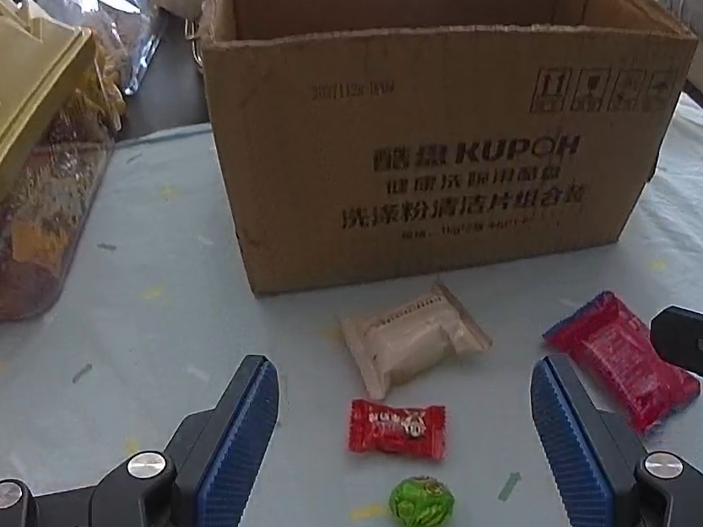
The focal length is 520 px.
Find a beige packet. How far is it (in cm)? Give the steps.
Pixel: (402, 342)
Opposite edges: (355, 362), (466, 310)
Span in pixels = sqrt((466 - 355)^2 + (362 - 310)^2) = 123 px
Real span ≈ 5.8 cm
Depth = focal length * real span / span in pixels = 520 * 5.8 / 123 = 24.5 cm
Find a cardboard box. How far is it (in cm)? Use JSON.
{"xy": [445, 105], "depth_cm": 21.3}
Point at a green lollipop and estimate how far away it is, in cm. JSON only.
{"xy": [421, 502], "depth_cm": 18.3}
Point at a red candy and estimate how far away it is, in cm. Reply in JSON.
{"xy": [604, 338], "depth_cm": 24.7}
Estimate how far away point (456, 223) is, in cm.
26.8
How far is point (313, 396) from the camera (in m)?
0.238
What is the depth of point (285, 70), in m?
0.185
